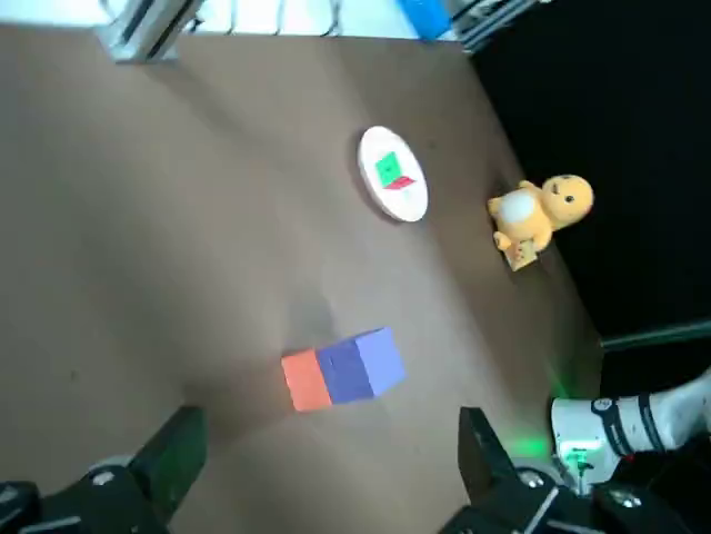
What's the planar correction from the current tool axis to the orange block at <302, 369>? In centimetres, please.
left by 5.7 cm and down by 9.6 cm

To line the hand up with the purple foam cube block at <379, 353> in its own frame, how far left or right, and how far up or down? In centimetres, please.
right by 2.6 cm and down by 6.7 cm

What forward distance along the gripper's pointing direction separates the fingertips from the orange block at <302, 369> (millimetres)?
approximately 309 mm

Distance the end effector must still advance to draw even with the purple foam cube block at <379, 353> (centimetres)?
approximately 27.9 cm

